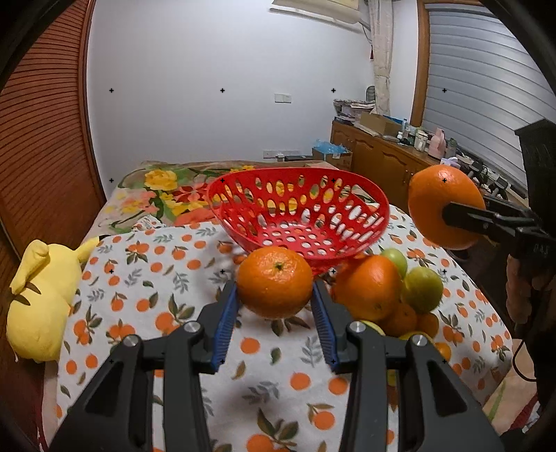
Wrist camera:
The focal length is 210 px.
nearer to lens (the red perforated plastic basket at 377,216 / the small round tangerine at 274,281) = The small round tangerine
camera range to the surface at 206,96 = 161.2 centimeters
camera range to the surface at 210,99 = 164.6 centimeters
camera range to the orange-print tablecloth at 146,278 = 26.5 centimeters
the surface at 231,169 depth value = 127.5 centimeters
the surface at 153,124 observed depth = 159.5 centimeters
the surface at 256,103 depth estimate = 179.8 centimeters
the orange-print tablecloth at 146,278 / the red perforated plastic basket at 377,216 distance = 34.5 centimeters
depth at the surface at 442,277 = 28.8 centimeters
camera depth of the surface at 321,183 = 38.0 centimeters
